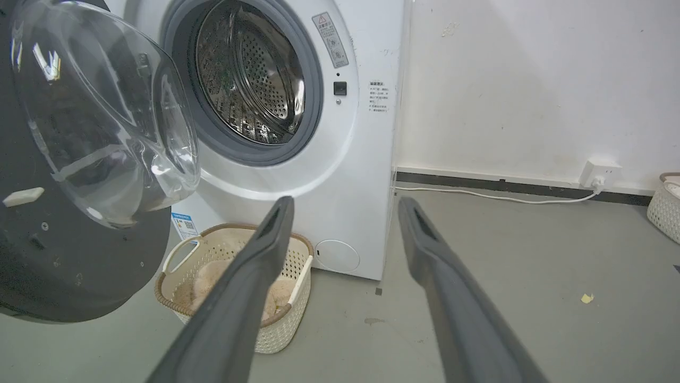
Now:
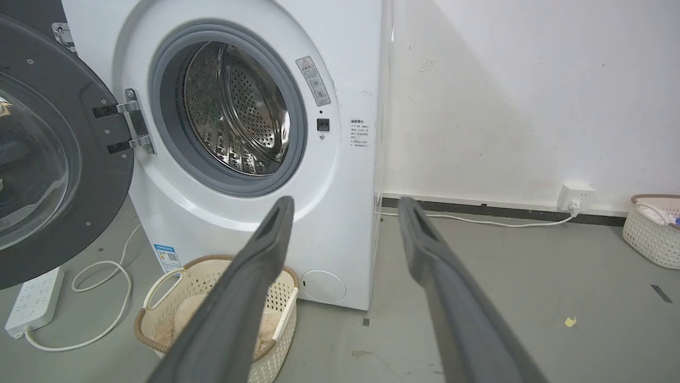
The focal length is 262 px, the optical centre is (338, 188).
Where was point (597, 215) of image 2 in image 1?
[621, 193]
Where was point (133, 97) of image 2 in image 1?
[145, 61]
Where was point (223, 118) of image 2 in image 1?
[235, 87]
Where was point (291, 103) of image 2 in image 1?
[307, 65]
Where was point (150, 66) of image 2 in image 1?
[161, 28]
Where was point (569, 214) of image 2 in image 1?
[592, 191]
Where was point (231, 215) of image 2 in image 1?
[246, 184]
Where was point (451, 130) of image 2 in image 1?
[472, 100]
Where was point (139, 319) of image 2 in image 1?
[159, 282]
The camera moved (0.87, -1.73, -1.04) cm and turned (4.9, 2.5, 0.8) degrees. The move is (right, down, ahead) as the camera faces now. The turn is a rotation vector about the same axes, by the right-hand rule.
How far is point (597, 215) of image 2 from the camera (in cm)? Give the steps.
Same point in image 1: (621, 193)
Lens distortion: too large to triangulate
Estimated depth ≈ 93.9 cm
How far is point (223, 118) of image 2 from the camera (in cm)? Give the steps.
Same point in image 1: (235, 87)
Lens distortion: small
Without the rotation = (235, 87) rotated by (-4.9, -2.5, -0.8) degrees = (223, 112)
Shift in y = 112 - 118 = -6 px, too small to triangulate
Estimated depth ≈ 74.3 cm
